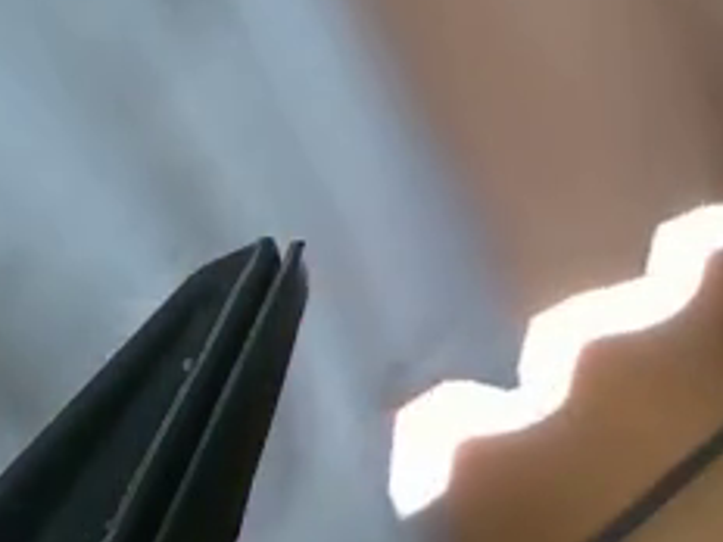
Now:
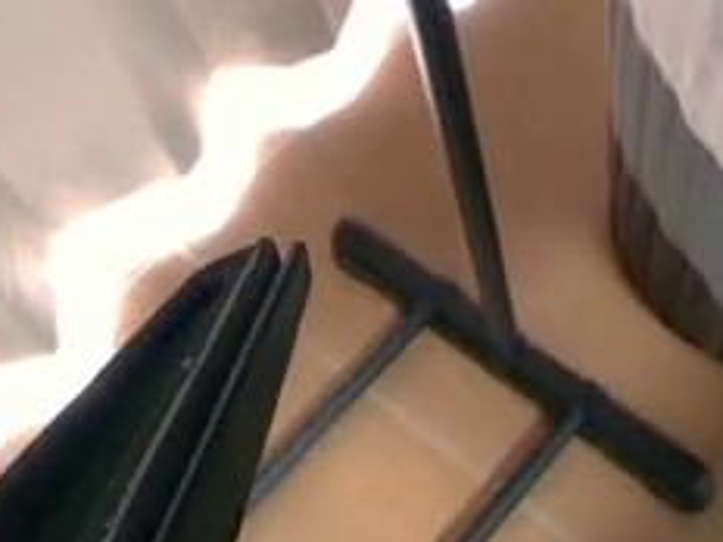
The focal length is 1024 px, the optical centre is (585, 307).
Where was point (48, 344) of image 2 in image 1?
[515, 383]
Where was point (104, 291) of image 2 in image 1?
[569, 344]
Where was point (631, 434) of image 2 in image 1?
out of view
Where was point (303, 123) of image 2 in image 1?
out of view
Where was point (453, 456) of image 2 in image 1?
out of view
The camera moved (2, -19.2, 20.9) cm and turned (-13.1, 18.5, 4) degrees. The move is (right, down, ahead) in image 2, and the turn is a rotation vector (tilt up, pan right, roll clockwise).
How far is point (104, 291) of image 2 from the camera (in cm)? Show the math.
Same point in image 1: (569, 344)
Lens distortion: small
Without the rotation = (569, 344) rotated by (13.1, -18.5, -4) degrees = (214, 114)
Disparity in y = 114 - 291 = -177 px
Pixels from centre = 114 - 307 = -193 px
Depth = (focal length · move down - pixels from centre · move ahead) / disparity = (1024 · (-19.2) - (-193) · 20.9) / (-177) = (-19660.8 - (-4033.7)) / (-177) = -15627.1 / (-177) = 88.3 cm
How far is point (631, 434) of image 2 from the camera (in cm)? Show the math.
Same point in image 1: out of view, so can't triangulate
Depth ≈ 78.2 cm
